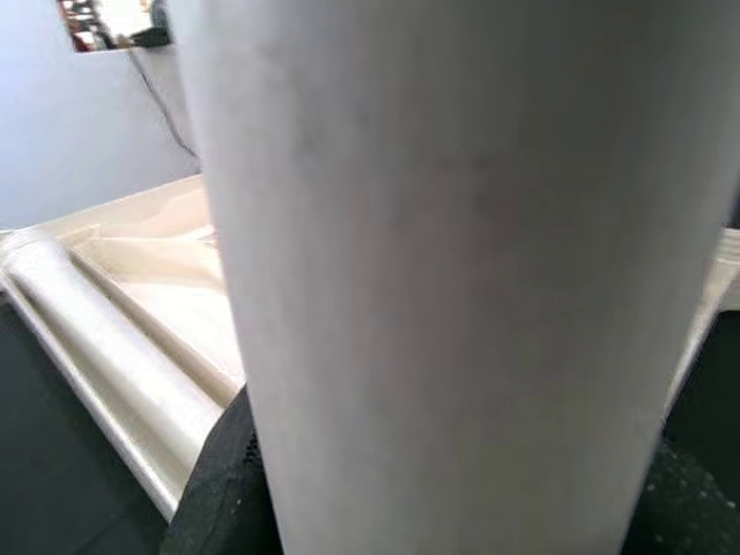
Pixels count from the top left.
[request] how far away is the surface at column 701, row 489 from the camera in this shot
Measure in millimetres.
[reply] 62 mm
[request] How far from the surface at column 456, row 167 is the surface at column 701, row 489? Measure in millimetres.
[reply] 58 mm
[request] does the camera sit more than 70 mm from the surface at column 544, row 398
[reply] No
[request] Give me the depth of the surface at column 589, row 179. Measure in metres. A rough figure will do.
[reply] 0.04 m
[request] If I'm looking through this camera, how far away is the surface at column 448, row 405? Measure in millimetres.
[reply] 48 mm
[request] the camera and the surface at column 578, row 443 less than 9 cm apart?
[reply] Yes
